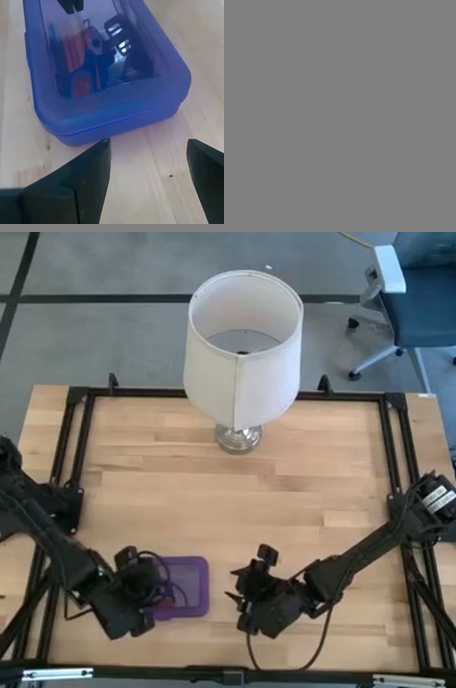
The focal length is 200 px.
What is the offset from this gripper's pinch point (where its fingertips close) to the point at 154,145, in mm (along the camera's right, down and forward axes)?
(19, 15, 88)

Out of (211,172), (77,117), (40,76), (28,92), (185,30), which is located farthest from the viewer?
(185,30)

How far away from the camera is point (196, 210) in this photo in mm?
162

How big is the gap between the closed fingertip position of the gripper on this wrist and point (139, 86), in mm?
65

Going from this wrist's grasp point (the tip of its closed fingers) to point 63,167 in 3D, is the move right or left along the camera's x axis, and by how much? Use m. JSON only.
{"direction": "left", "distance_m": 0.039}

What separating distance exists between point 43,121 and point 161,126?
0.371ft

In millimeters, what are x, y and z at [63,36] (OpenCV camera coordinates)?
(-56, -87, 243)

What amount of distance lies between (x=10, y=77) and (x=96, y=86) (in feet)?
0.39

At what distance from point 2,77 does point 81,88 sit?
4.61 inches

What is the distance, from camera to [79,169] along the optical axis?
6.9 cm

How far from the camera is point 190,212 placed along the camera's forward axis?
6.37 inches

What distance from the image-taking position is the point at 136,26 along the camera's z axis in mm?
217

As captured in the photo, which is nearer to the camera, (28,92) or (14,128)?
(14,128)

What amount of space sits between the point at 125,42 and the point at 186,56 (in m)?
0.08

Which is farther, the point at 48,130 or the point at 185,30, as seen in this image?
the point at 185,30

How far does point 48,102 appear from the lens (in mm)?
158

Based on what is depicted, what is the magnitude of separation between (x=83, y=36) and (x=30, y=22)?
0.190 feet

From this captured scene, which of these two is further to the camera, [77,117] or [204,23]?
[204,23]

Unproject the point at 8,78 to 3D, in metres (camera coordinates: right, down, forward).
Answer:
(-0.125, -0.041, 0.260)

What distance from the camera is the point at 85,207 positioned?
6.2cm

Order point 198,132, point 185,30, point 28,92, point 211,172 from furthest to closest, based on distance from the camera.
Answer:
point 185,30 → point 28,92 → point 198,132 → point 211,172

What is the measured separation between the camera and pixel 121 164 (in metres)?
0.19

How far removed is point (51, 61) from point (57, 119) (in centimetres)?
6.5

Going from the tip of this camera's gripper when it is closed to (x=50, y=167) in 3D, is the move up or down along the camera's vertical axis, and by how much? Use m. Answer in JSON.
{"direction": "down", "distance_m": 0.034}

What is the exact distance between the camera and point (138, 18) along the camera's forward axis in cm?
21.4

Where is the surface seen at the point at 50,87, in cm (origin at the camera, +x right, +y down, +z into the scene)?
(-4.8, -2.0, 16.7)

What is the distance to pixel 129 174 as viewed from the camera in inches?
7.24
